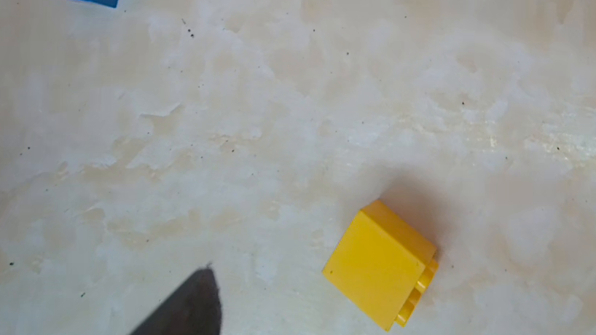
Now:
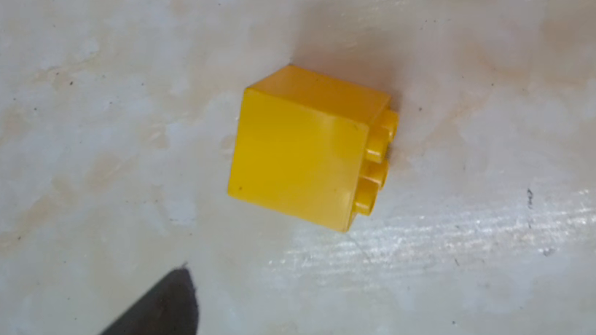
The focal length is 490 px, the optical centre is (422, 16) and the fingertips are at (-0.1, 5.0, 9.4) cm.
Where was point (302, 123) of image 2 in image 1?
[385, 245]
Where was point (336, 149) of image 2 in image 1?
[401, 273]
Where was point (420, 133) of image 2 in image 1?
[447, 284]
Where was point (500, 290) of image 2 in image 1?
out of view
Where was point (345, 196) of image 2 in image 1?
[395, 308]
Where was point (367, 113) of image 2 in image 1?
[424, 255]
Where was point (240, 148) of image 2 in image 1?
[340, 244]
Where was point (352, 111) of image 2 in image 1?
[415, 250]
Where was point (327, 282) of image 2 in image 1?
out of view
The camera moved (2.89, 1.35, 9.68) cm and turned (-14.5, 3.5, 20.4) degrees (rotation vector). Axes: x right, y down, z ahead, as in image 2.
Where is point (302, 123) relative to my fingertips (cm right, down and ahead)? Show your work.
Match in image 1: (385, 245)
Lens distortion: small
With the camera's turn undone = (385, 245) rotated by (14.5, -3.5, -20.4) degrees = (414, 113)
Disparity in x = 414 - 302 = 112 px
Pixels from centre = 414 - 422 = -8 px
Depth = (focal length * move right - pixels from centre * move ahead) / disparity = (490 * 2.89 - (-8) * 9.68) / 112 = (1416.1 - (-77.44)) / 112 = 1493.54 / 112 = 13.3 cm
Right of the camera ≈ -3.3 cm
Down from the camera ≈ 2.7 cm
From the fingertips = (right, down, depth) - fingertips = (-3.3, 2.7, 13.3) - (-0.1, 5.0, 9.4) = (-3.2, -2.3, 3.9) cm
Would closing now pinch that exact spot? no
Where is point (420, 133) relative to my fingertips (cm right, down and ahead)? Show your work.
Match in image 1: (447, 284)
Lens distortion: small, but non-square pixels can throw off triangulation
Depth ≈ 16.9 cm
Right of the camera ≈ 0.0 cm
Down from the camera ≈ 3.8 cm
From the fingertips = (right, down, depth) - fingertips = (0.0, 3.8, 16.9) - (-0.1, 5.0, 9.4) = (0.1, -1.2, 7.5) cm
Would closing now pinch that exact spot? no
